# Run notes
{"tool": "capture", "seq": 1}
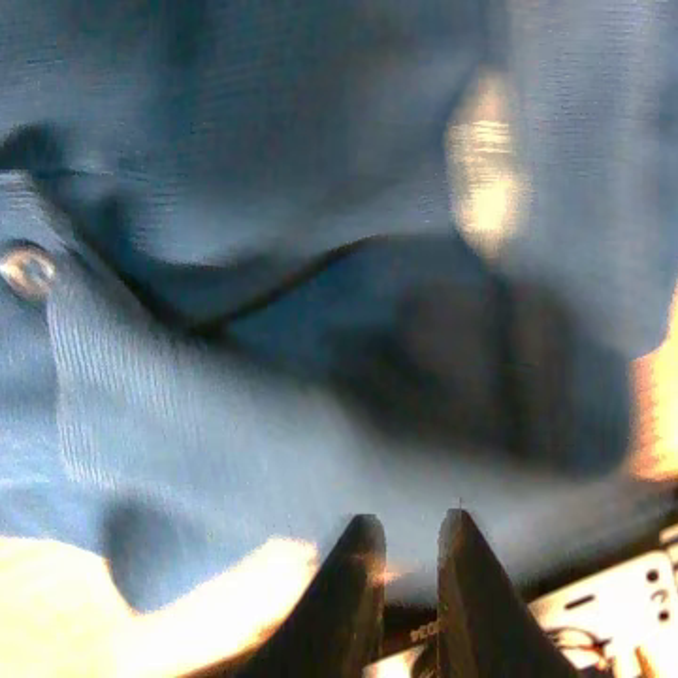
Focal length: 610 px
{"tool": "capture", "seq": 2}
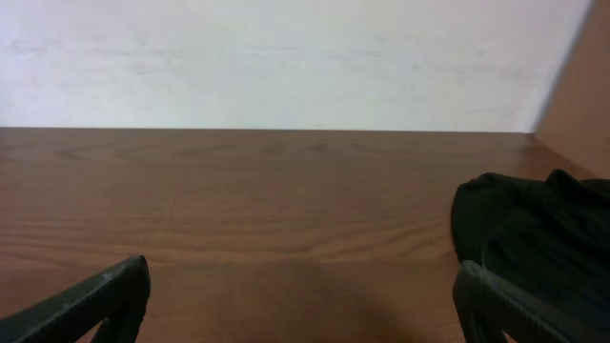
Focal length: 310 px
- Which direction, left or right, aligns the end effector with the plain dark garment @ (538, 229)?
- Right
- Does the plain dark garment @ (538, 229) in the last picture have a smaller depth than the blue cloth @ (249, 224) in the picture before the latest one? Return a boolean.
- False
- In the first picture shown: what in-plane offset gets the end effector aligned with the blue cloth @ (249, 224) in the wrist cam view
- 1.9 in to the left and 1.0 in up
